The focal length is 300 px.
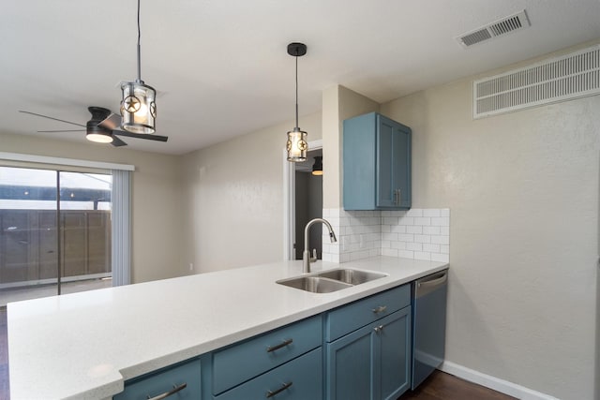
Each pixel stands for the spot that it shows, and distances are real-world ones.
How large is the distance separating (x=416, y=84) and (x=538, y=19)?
967 millimetres

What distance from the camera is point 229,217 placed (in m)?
4.58

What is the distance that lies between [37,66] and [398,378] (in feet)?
11.5

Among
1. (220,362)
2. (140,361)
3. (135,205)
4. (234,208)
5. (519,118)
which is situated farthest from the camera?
(135,205)

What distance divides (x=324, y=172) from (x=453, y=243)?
1.26m

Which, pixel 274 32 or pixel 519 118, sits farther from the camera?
pixel 519 118

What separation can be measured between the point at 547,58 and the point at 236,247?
393 centimetres

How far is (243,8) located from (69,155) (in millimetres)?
4394

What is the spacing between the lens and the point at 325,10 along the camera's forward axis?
5.56ft

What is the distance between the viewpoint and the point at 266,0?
161cm

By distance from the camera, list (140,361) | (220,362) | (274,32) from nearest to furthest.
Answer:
(140,361) → (220,362) → (274,32)

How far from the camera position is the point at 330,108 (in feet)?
8.86

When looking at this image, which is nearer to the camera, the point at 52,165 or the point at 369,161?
the point at 369,161

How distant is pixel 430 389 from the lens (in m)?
2.27

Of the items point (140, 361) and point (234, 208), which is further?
point (234, 208)

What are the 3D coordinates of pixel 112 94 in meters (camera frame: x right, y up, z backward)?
(-1.79, 1.01, -2.84)

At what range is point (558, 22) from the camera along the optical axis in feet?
5.82

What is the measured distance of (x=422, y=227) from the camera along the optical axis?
8.97 feet

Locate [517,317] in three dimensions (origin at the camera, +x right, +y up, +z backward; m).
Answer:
(1.60, -0.87, -2.20)

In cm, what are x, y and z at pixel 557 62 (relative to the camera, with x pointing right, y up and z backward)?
(179, 96, -207)

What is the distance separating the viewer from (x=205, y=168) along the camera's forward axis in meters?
5.11

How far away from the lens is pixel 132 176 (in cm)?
524

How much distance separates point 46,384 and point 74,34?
2.04 metres
